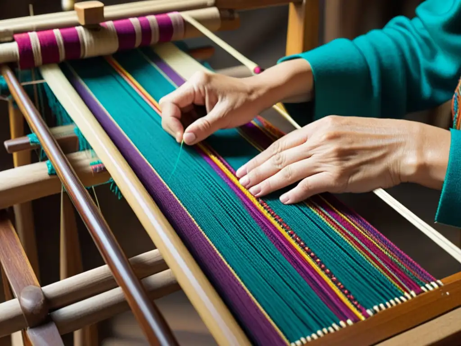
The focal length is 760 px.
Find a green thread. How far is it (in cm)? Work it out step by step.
Pixel: (176, 161)
Endpoints: (169, 180), (183, 139)
Size in the image = √((183 - 169)² + (180 - 139)²) = 43 px
Real size ≈ 7.0 cm
Distance = focal length · real size / size in the image = 760 · 7.0 / 43 = 123.7 cm
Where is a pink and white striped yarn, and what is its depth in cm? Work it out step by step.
Pixel: (97, 39)
Endpoints: (18, 52), (183, 24)
Size in the image = √((183 - 18)² + (52 - 24)²) = 167 px
Real size ≈ 31.8 cm
Distance = focal length · real size / size in the image = 760 · 31.8 / 167 = 144.7 cm
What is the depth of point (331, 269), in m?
1.047
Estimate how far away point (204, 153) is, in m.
1.242
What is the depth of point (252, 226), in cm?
110.1
